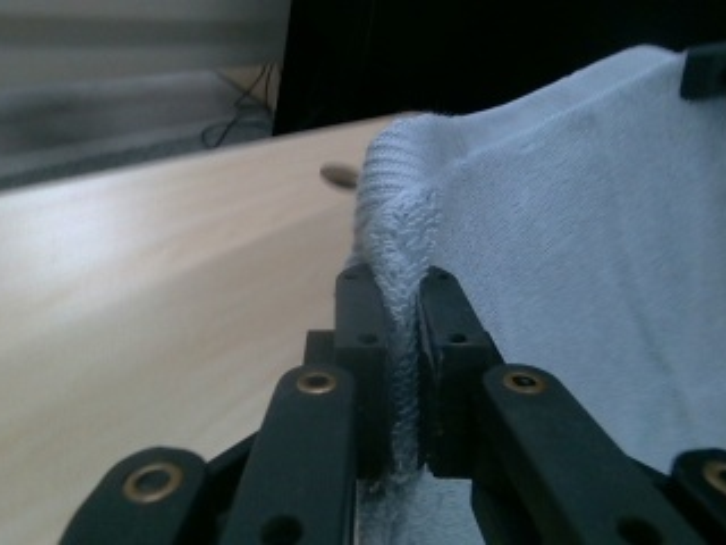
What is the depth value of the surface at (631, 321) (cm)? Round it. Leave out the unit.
25
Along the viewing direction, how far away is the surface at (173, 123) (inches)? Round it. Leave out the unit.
71
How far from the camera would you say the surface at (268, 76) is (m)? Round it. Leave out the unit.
2.00
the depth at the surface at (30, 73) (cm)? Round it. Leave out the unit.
122
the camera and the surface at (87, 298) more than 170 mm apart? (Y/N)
Y.
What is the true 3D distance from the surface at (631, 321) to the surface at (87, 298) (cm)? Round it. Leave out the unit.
30
